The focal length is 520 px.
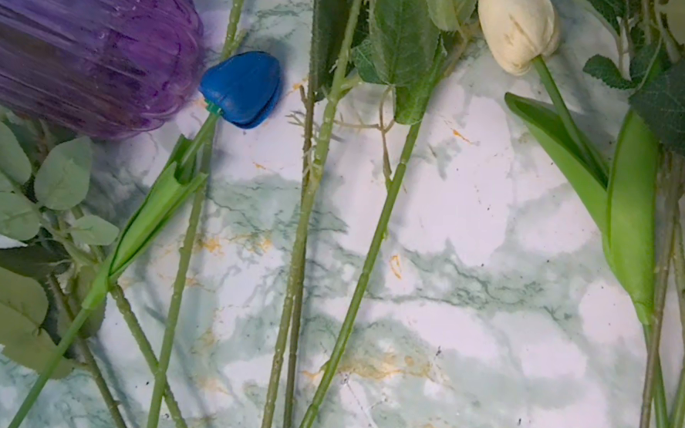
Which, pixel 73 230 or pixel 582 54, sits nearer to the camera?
pixel 582 54

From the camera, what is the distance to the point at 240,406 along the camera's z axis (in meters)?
0.31

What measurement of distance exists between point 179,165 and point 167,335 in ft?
0.29

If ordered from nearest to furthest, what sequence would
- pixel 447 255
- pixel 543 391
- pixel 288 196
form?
pixel 543 391 → pixel 447 255 → pixel 288 196

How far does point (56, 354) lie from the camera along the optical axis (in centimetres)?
34.9

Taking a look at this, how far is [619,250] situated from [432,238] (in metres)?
0.10

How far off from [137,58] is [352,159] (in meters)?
0.14

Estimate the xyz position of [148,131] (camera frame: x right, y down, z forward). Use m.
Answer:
(-0.115, -0.050, 0.370)

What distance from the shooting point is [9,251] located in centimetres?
37.5

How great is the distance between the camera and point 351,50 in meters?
0.28

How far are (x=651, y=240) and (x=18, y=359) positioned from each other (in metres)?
0.38

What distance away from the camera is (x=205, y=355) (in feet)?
1.07

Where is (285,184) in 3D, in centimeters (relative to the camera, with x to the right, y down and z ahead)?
(-2.8, -1.6, 31.4)

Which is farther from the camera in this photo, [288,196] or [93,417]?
[93,417]

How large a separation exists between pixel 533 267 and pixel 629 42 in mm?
108

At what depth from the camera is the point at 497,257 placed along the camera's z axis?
245 millimetres

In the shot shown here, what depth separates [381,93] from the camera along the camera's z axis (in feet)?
0.94

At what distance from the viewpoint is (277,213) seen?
31.4cm

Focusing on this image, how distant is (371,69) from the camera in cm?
26.4

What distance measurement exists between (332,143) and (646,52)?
17.0 centimetres

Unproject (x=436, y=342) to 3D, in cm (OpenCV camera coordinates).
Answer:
(4.9, 6.0, 25.7)

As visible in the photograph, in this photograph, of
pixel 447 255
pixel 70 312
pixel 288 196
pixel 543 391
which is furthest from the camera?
pixel 70 312

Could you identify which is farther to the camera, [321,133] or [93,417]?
[93,417]
